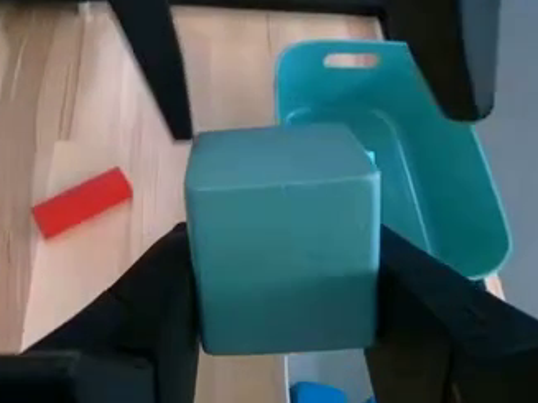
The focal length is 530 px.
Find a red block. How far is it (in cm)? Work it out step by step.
Position in the image: (71, 208)
Endpoints: (37, 224), (125, 180)
Apparent size = √((125 − 37)² + (224 − 180)²) = 98 px
Actual size ≈ 7.3 cm
Distance = focal length × actual size ÷ apparent size = 530 × 7.3 ÷ 98 = 39.5 cm
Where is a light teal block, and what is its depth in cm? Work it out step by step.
Position in the image: (283, 181)
Endpoints: (192, 245), (379, 233)
Apparent size = √((379 − 192)² + (245 − 233)²) = 187 px
Actual size ≈ 3.0 cm
Distance = focal length × actual size ÷ apparent size = 530 × 3.0 ÷ 187 = 8.5 cm
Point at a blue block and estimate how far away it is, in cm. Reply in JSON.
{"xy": [320, 400], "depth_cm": 33.3}
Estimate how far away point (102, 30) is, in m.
0.522
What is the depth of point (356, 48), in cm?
43.7
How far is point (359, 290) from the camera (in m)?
0.085
